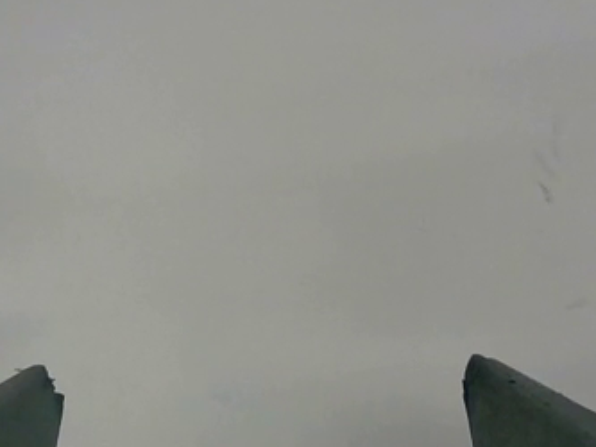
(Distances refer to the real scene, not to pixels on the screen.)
Judging from the image, how far is the spot at <451, 424> from the spot at <76, 319>? Tell me briefly.
=> Straight line: 25.8 centimetres.
Need depth of the spot at <528, 424> from the camera. Tell me briefly.
=> Around 11.2 centimetres.
Could you estimate how far the spot at <392, 2> is from the camera? Tell me briefly.
=> Around 49.1 centimetres.
Pick the farther one: the spot at <451, 424> or the spot at <76, 319>. Answer in a sentence.
=> That's the spot at <76, 319>.
distance camera the spot at <489, 413>
Tell me briefly.
=> 13.1 centimetres from the camera.
